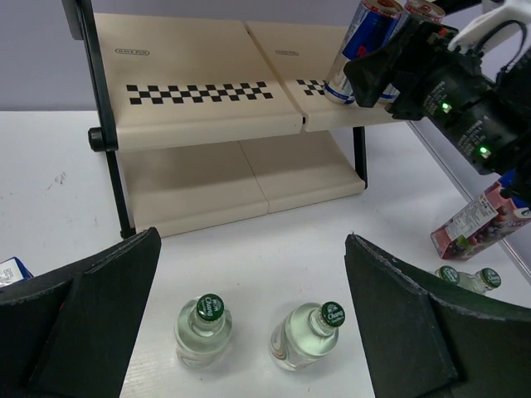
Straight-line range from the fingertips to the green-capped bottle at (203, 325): 0.208 metres.
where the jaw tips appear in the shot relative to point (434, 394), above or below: Above.
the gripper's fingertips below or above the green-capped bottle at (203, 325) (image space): Above.
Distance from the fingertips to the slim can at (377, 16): 0.355 metres.
